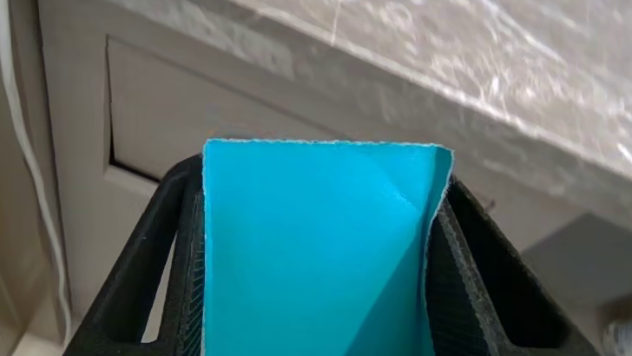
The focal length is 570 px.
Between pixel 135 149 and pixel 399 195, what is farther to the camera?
pixel 135 149

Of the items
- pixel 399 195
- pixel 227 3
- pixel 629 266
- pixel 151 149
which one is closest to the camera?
pixel 399 195

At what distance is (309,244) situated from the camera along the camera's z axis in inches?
4.28

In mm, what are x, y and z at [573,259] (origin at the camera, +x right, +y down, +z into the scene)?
(290, 92, 658)

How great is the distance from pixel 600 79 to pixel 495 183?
90mm

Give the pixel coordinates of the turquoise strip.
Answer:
(314, 298)

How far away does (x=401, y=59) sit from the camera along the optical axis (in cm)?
27.9

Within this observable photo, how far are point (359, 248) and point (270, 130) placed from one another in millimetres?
283

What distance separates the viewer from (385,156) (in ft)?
0.352

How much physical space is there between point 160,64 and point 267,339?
273 mm

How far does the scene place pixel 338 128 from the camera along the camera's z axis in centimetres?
36.9

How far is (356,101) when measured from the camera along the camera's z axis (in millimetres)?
289

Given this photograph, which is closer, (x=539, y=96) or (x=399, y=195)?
(x=399, y=195)

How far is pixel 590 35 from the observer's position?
0.347 metres

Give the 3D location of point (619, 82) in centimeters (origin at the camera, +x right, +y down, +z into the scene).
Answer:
(16.9, -5.4, 33.2)

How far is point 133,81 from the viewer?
36.3 centimetres

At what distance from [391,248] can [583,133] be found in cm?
22.6

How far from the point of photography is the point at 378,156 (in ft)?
0.352
